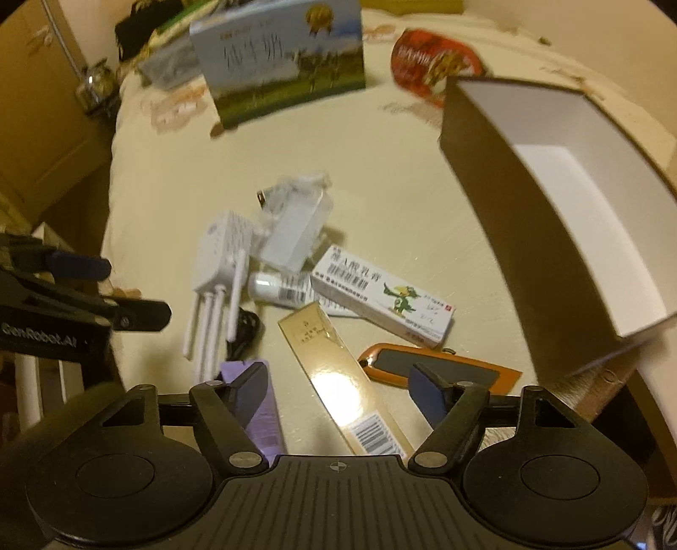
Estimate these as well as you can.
[request] Is the box near (393,304) too broad to fit between fingers with a 0.9 inches opening? Return a boolean.
[reply] true
[request] compared to the red food package, is the box near (393,304) closer to or farther from the camera?
[reply] closer
[request] If the box near (393,304) were slid to the red food package, which way would it move in the image, down or up?
[reply] up
